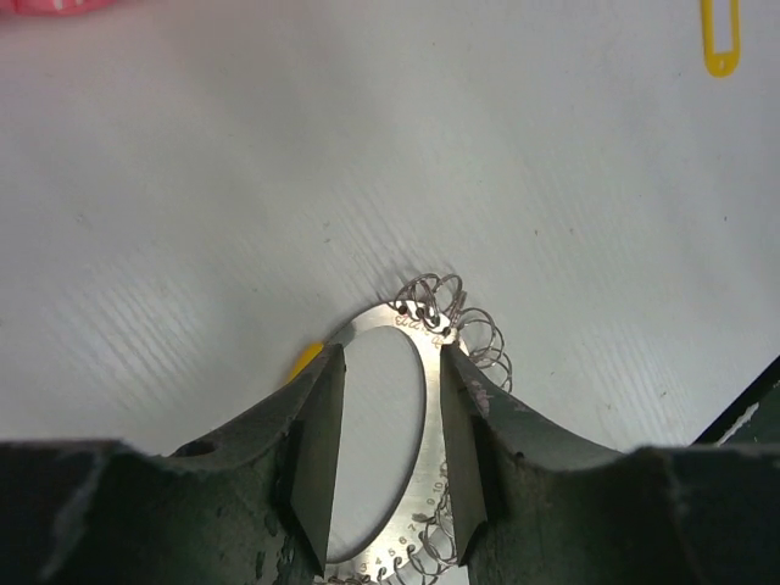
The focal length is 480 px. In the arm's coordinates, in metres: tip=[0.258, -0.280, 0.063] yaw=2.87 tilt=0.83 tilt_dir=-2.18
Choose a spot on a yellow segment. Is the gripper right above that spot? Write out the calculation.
Yellow segment: at (722, 63)
Where the gripper would land: (348, 325)
Offset right in the picture ≈ 0.205 m
Offset up in the picture ≈ 0.127 m
Picture right, in the arm's axes = (cos(yaw), sin(yaw)) = (cos(2.87), sin(2.87)) = (-0.963, 0.268)
Picture up, in the arm's axes = (-sin(yaw), cos(yaw)) = (-0.268, -0.963)
Move = offset right × picture right + offset up × picture up = 0.205 × (-0.963, 0.268) + 0.127 × (-0.268, -0.963) = (-0.231, -0.067) m
Goal = tip + move = (0.258, -0.280) + (-0.231, -0.067) = (0.027, -0.347) m
Distance to move = √((-0.231)² + (-0.067)²) = 0.241 m
Lined up (within 0.02 m)? 0.241 ≥ 0.02, so no
